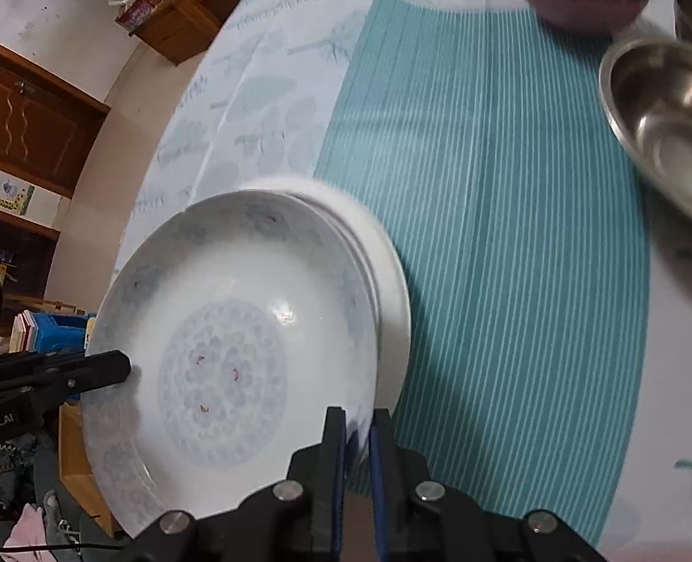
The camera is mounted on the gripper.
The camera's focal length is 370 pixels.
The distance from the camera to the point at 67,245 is 2.237 m.
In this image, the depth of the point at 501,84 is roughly 0.222 m.
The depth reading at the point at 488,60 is 0.230 m.
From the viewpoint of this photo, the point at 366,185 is 0.244 m away.
